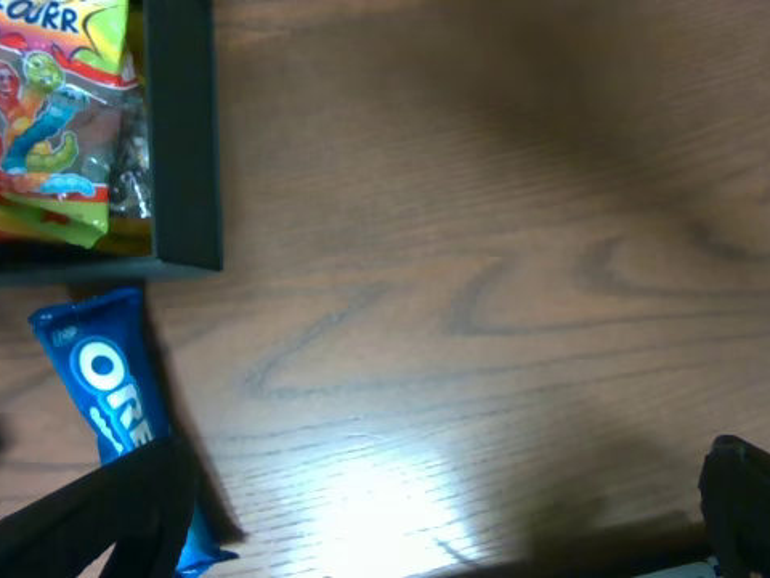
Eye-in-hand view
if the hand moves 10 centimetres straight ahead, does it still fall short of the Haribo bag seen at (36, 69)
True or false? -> true
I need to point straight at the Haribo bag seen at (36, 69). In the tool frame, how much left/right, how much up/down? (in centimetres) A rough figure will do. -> 20 centimetres to the left, then 6 centimetres up
